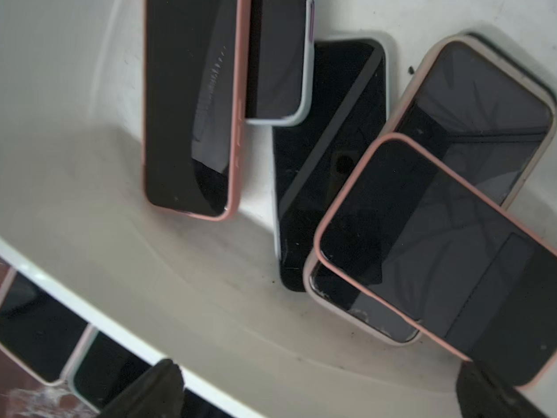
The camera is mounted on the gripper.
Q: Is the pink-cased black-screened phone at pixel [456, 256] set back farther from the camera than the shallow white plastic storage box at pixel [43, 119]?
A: no
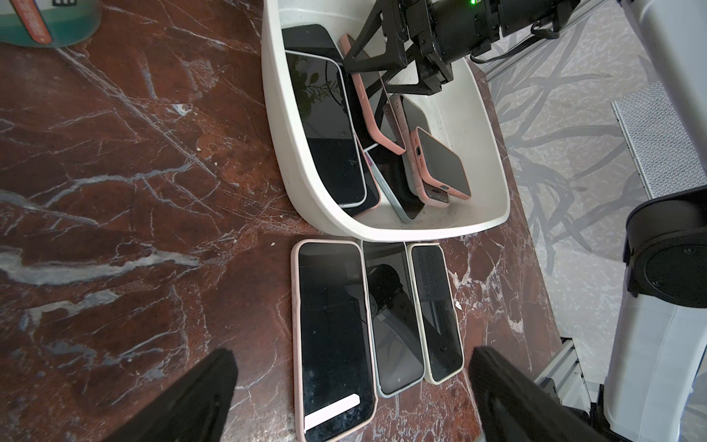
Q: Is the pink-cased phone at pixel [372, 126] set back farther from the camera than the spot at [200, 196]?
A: yes
